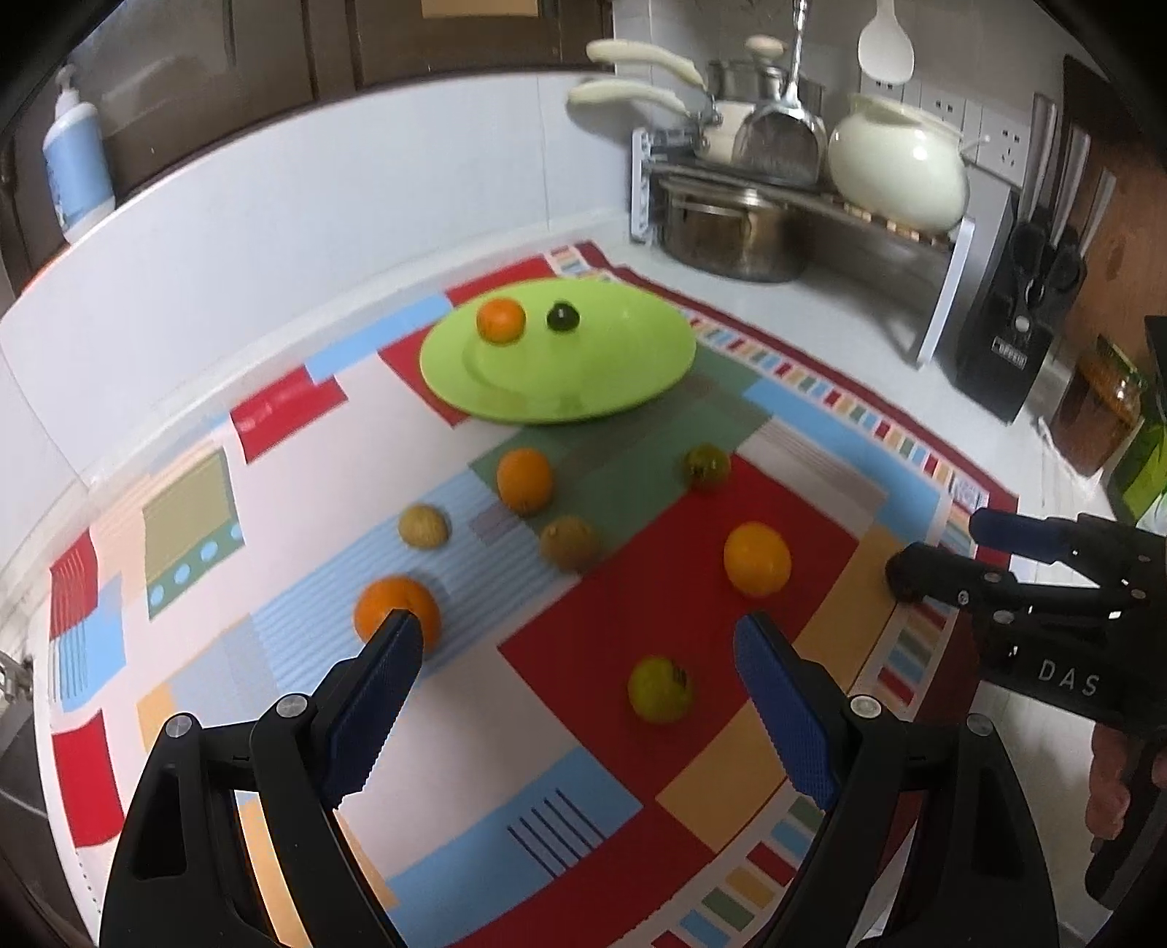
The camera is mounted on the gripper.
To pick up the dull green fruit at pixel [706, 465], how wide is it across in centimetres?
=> 2.9
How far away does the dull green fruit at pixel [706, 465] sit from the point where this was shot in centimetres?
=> 24.1
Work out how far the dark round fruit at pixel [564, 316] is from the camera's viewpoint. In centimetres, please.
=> 35.7
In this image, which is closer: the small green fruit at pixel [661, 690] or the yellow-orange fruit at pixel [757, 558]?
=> small green fruit
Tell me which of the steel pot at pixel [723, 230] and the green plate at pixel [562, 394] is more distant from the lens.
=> steel pot
